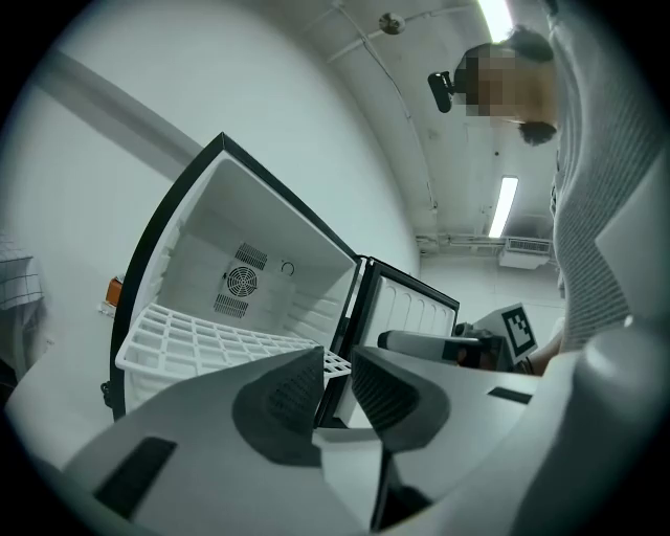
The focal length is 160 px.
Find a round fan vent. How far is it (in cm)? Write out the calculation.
Position in the image: (243, 284)
Endpoints: (227, 282), (257, 282)
Size in the image = 257 - 227 = 30 px
True size ≈ 8.0 cm
Depth = focal length · true size / size in the image = 160 · 8.0 / 30 = 42.7 cm
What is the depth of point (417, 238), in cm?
320.8
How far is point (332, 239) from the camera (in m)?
0.357
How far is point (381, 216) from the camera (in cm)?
182.4
